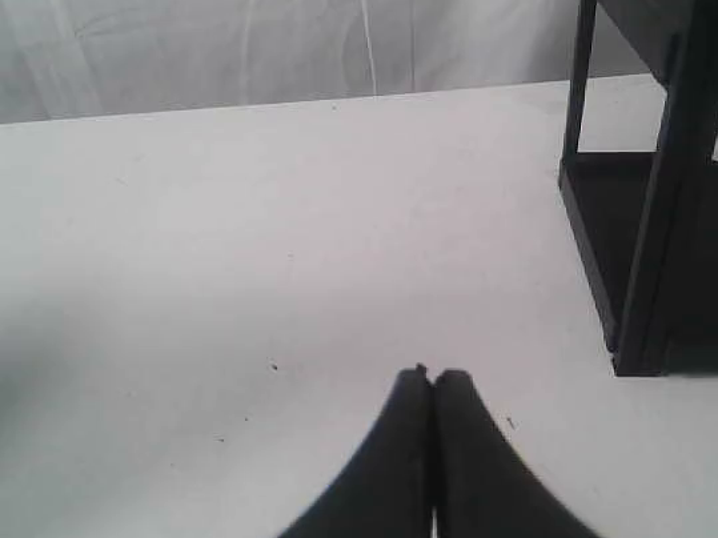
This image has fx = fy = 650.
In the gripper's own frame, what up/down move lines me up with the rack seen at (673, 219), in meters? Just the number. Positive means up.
-0.024
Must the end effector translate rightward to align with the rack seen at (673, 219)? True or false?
True
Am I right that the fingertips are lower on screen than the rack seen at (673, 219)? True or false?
True
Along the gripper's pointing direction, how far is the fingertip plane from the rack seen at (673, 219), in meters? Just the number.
0.184
